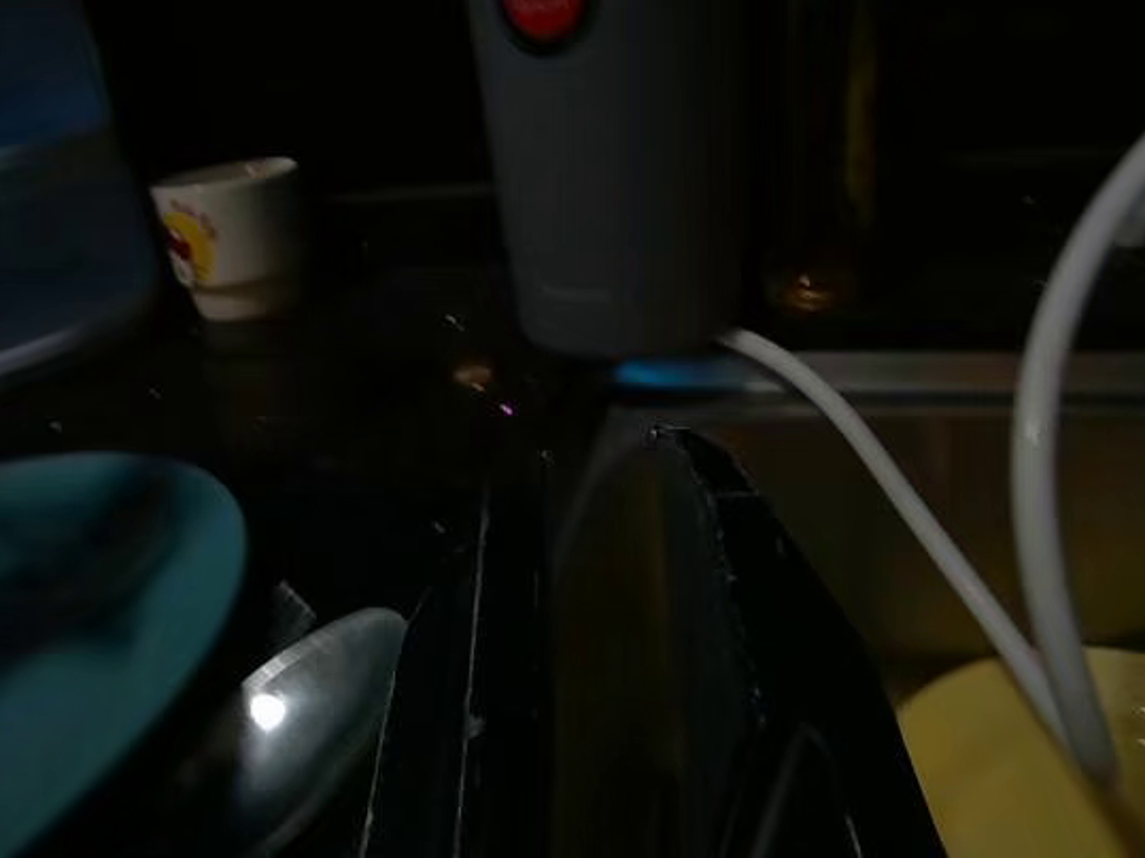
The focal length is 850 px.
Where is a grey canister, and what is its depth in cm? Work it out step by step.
Position in the image: (591, 73)
Opposite edges: (483, 99), (746, 99)
Size in the image = 746 - 483 = 263 px
Physical size ≈ 11.1 cm
Depth = focal length * physical size / size in the image = 850 * 11.1 / 263 = 35.9 cm
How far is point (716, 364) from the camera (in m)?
0.391
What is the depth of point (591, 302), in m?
0.371
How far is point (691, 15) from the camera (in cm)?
32.8
